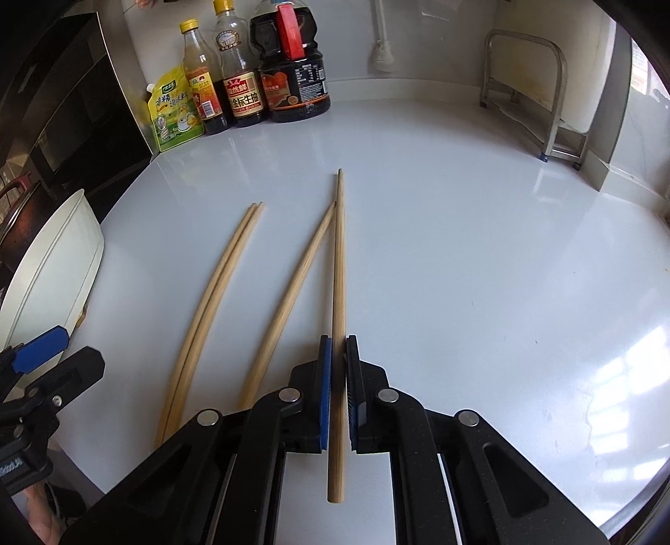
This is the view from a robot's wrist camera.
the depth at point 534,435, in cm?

8.7

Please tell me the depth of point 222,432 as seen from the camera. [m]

0.062

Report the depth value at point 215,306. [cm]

15.5

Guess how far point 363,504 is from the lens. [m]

0.086

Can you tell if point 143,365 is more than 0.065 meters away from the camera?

yes

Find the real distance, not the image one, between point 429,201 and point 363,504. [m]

0.207

